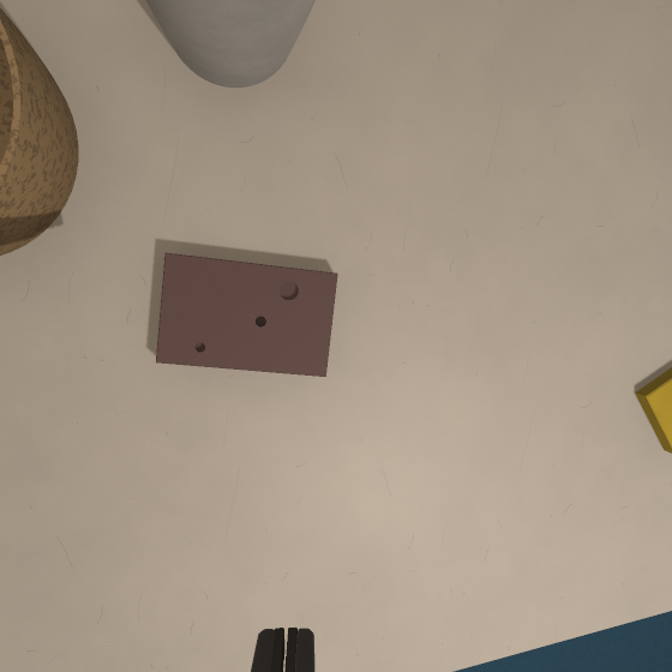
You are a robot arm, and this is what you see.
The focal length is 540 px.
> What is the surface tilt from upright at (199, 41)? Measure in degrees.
4
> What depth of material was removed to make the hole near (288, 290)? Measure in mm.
3
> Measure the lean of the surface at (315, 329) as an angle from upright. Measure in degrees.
90
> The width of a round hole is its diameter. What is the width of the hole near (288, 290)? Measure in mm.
10
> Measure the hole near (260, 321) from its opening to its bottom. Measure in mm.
10
